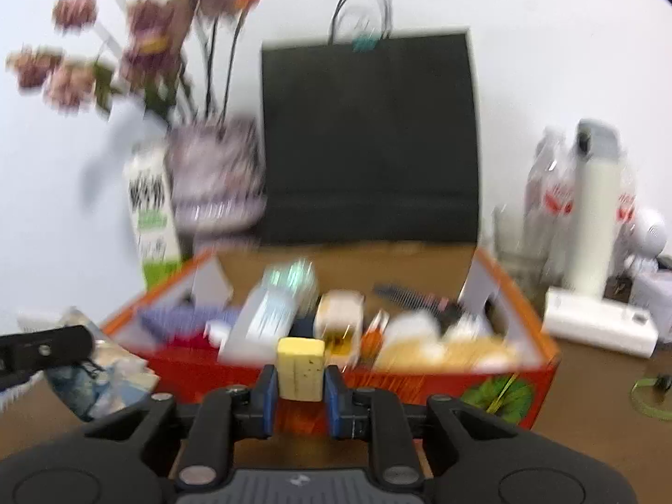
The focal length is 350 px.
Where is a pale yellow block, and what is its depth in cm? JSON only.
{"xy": [300, 366], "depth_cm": 12.6}
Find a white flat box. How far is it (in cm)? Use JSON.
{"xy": [598, 324], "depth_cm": 26.1}
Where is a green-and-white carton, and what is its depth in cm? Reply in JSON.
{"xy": [152, 226], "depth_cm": 48.2}
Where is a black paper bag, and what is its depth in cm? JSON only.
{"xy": [370, 142], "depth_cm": 36.2}
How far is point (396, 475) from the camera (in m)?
0.055
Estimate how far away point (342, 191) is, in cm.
39.1
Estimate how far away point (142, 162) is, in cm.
44.8
